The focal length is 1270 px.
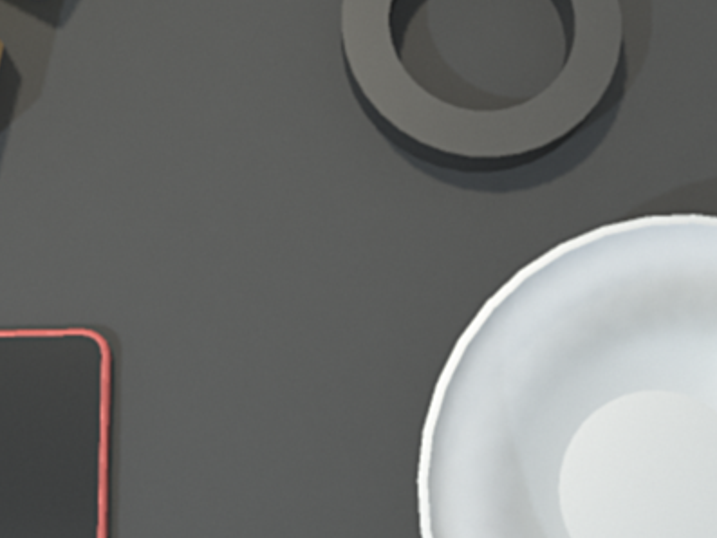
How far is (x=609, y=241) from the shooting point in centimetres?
46.4

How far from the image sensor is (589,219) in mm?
518

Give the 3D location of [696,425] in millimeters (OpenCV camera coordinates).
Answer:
(134, 62, 499)

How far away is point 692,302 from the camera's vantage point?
0.49 meters

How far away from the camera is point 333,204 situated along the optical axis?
1.698 ft

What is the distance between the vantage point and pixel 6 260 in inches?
20.11

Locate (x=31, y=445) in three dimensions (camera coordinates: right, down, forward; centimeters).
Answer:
(-12.5, 6.7, 48.9)

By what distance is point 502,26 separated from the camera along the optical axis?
0.53m

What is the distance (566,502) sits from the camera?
492 millimetres

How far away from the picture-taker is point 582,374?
50.0 cm

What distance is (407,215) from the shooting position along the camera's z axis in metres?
0.52

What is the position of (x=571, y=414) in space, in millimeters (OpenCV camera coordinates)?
(84, 57, 498)
